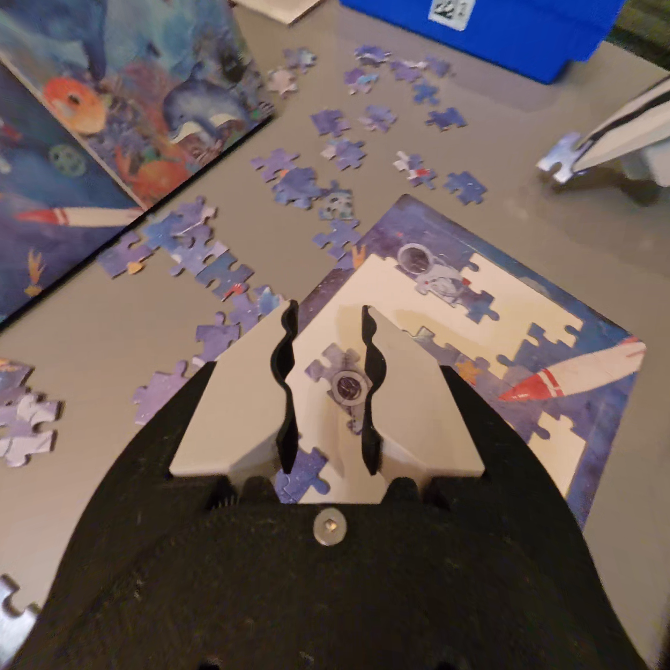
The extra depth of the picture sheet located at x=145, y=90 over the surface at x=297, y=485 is 4 cm.
